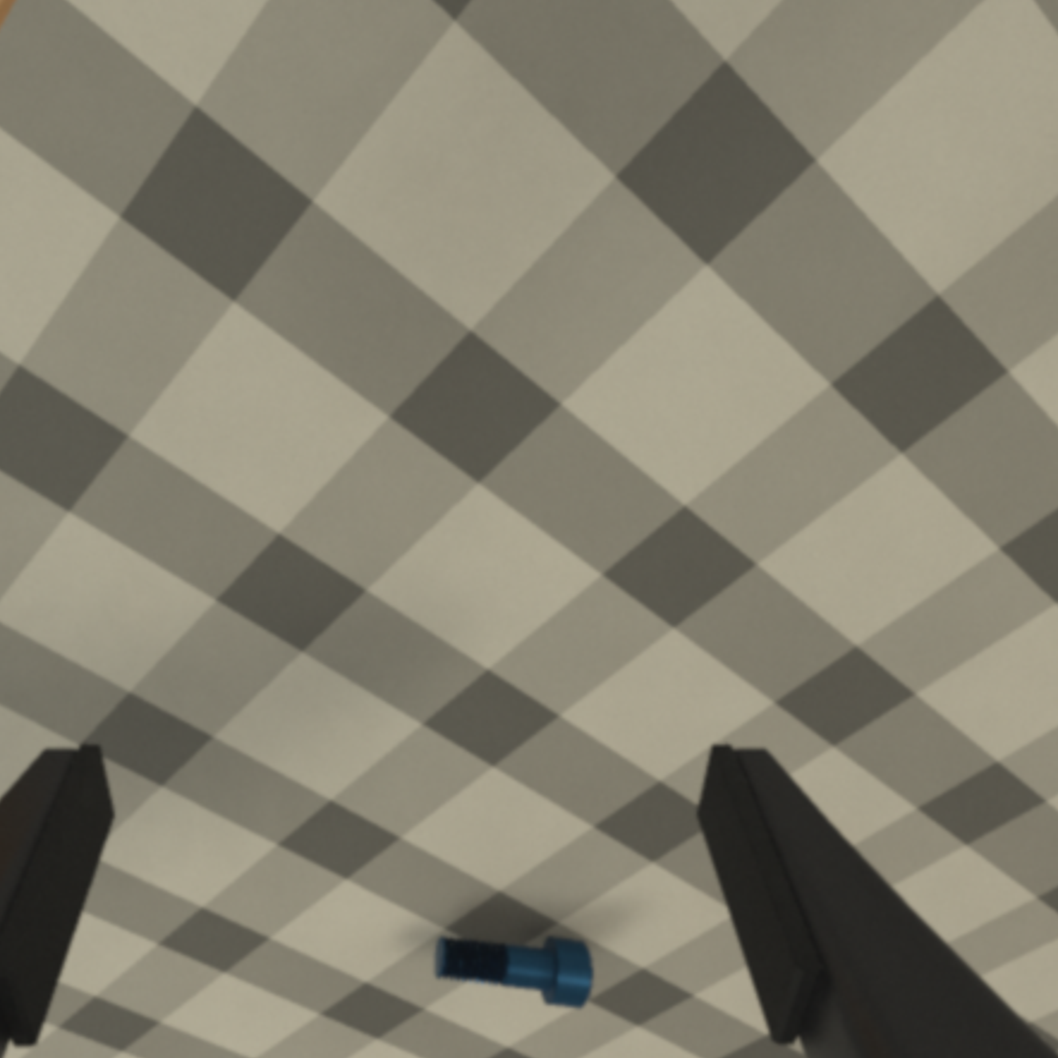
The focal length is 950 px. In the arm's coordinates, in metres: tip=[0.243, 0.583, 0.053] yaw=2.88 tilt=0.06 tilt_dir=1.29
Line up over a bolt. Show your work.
Bolt: at (523, 968)
Going straight down, the gripper lands at: (407, 562)
Gap right in the picture ≈ 0.023 m
Gap up in the picture ≈ -0.092 m
Picture right, in the arm's axes = (cos(yaw), sin(yaw)) = (cos(2.88), sin(2.88)) = (-0.966, 0.259)
Picture up, in the arm's axes = (-sin(yaw), cos(yaw)) = (-0.259, -0.966)
Move = gap right × picture right + gap up × picture up = 0.023 × (-0.966, 0.259) + (-0.092) × (-0.259, -0.966) = (0.002, 0.095) m
Target = tip + move = (0.243, 0.583) + (0.002, 0.095) = (0.245, 0.678) m
Length of the move = √(0.002² + 0.095²) = 0.095 m
Already lined up (within 0.02 m)? 0.095 ≥ 0.02, so no
